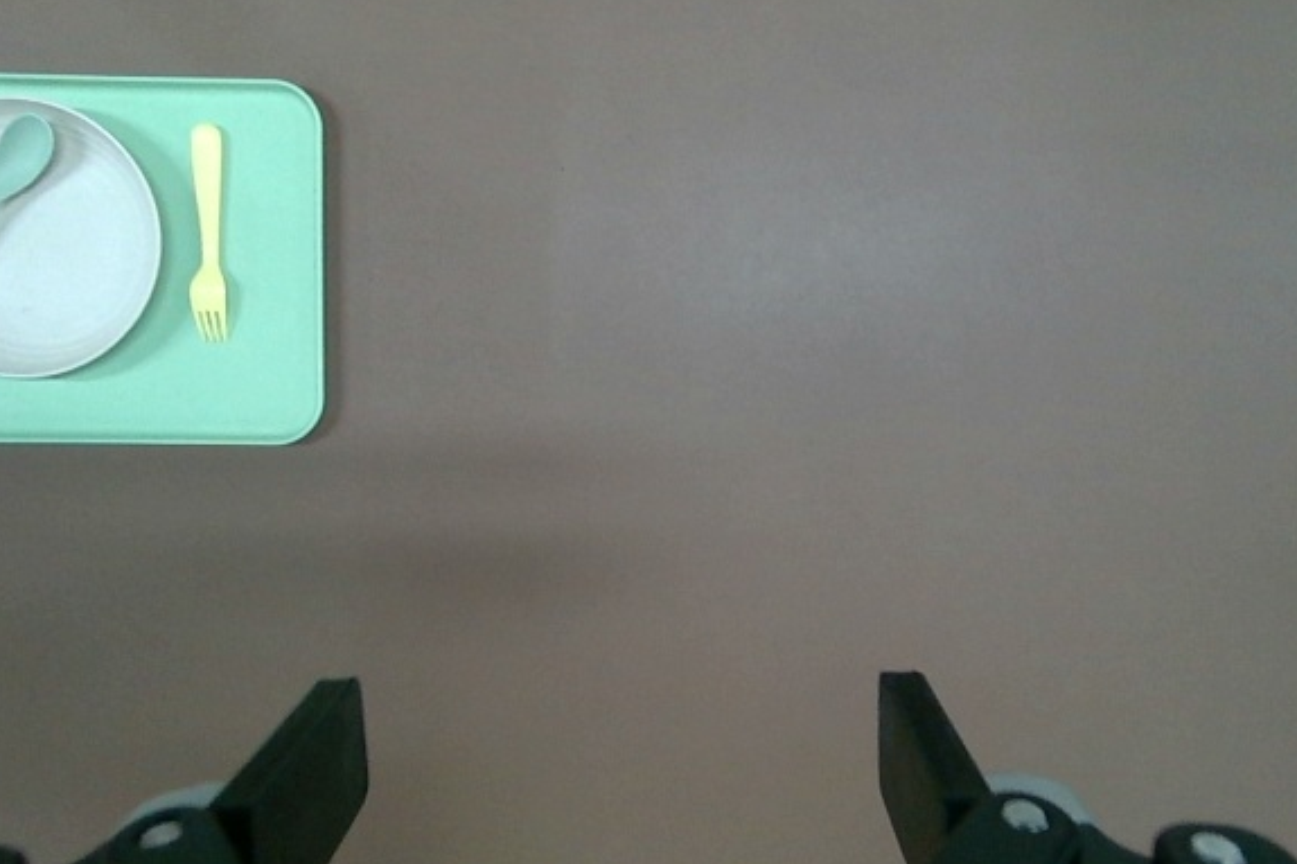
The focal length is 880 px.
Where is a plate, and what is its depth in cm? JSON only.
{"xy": [66, 274], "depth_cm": 63.2}
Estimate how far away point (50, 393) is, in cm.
63.7
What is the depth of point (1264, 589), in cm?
67.7
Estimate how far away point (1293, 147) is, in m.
0.659
